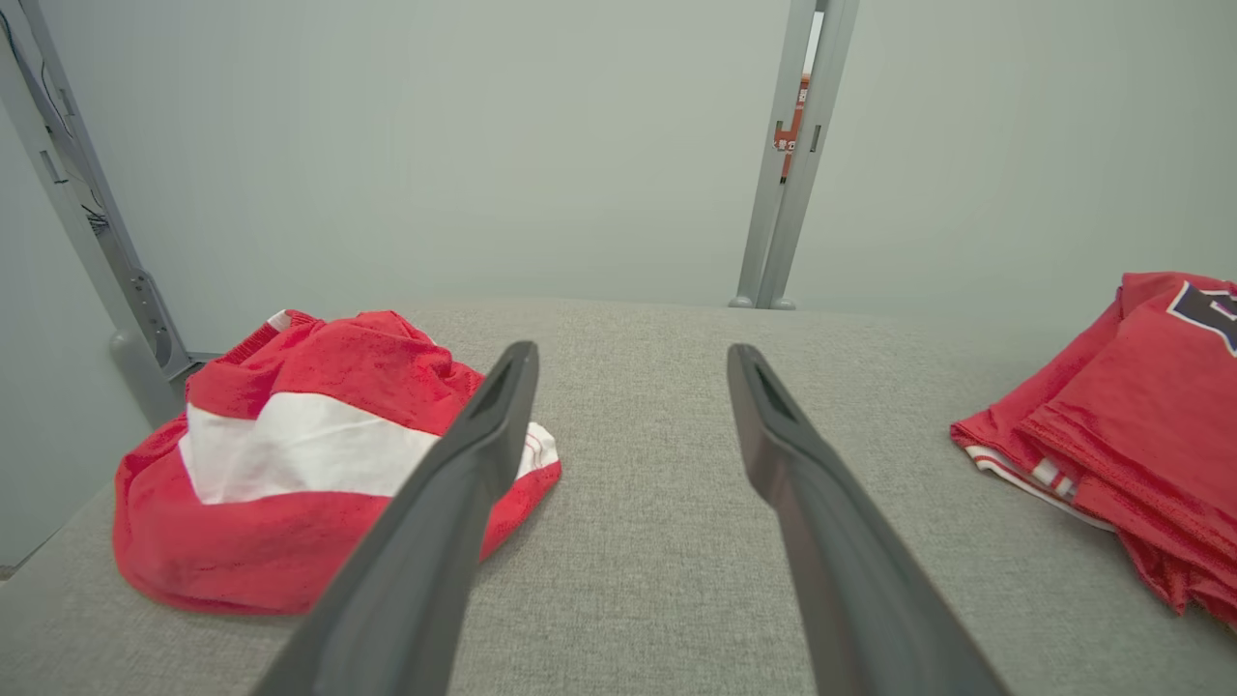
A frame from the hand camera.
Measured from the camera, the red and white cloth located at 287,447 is 0.168 m away.
